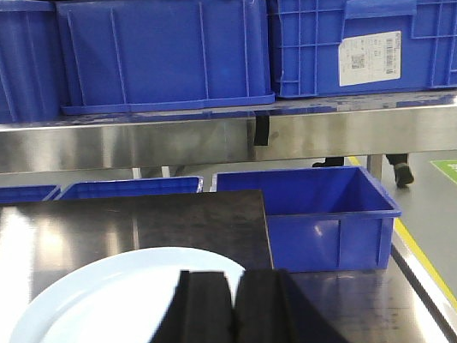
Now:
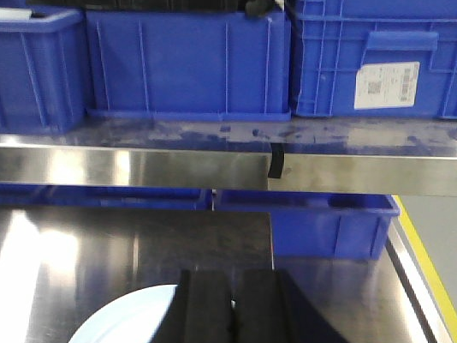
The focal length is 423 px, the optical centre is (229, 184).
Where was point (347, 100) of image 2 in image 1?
[331, 77]
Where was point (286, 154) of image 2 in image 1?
[271, 117]
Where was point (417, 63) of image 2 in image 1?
[398, 32]
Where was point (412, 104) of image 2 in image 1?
[398, 76]
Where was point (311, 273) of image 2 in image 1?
[316, 287]
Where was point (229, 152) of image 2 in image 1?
[211, 119]
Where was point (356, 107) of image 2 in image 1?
[341, 84]
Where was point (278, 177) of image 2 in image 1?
[265, 143]
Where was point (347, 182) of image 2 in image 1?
[339, 143]
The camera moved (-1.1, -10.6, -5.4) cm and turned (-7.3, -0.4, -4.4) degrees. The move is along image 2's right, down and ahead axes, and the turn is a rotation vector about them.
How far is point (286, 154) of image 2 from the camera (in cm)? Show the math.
Match in image 1: (271, 117)
Lens distortion: small
Corrected for the turn = (271, 117) rotated by (7.3, 0.4, 4.4) degrees = (283, 64)
Disparity in y = 64 − 154 = -90 px
Pixels from centre = 64 − 184 = -120 px
Depth = (focal length × move down − pixels from centre × move ahead) / disparity = (423 × (-10.6) − (-120) × (-5.4)) / (-90) = (-4483.8 − 648) / (-90) = -5131.8 / (-90) = 57.0 cm
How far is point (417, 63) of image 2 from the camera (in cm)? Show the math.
Match in image 1: (398, 32)
Lens distortion: small
Corrected for the turn = (398, 32) rotated by (7.3, 0.4, 4.4) degrees = (425, -18)
Disparity in y = -18 − 63 = -81 px
Pixels from centre = -18 − 184 = -202 px
Depth = (focal length × move down − pixels from centre × move ahead) / disparity = (423 × (-10.6) − (-202) × (-5.4)) / (-81) = (-4483.8 − 1090.8) / (-81) = -5574.6 / (-81) = 68.8 cm
